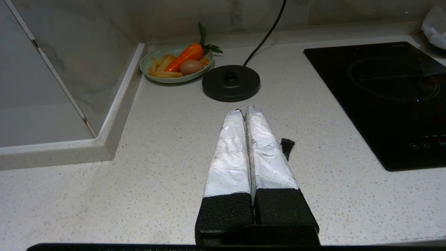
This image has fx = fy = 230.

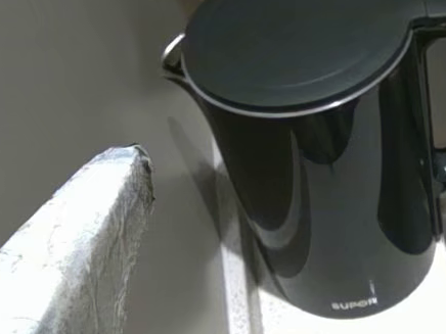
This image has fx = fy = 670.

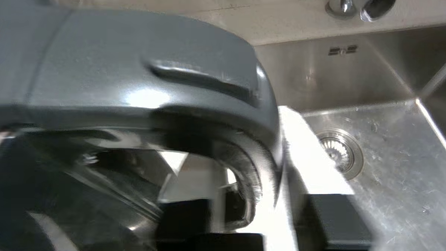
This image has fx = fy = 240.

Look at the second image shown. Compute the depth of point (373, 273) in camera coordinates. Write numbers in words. Four hundred thirty-six millimetres
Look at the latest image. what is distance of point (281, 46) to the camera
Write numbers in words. Three hundred eighty-three millimetres
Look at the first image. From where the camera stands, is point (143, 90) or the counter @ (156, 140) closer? The counter @ (156, 140)
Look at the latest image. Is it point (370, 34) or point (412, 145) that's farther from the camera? Point (412, 145)
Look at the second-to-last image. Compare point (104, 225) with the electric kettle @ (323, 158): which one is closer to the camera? Point (104, 225)
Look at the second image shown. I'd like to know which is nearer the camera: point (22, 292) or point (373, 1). Point (22, 292)
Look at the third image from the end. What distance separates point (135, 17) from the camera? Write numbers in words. Six hundred eleven millimetres
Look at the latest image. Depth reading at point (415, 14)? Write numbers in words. Three hundred eighty-seven millimetres
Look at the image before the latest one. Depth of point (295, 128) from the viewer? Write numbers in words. Three hundred thirty-six millimetres
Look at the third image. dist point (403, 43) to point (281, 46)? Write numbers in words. Two hundred fourteen millimetres
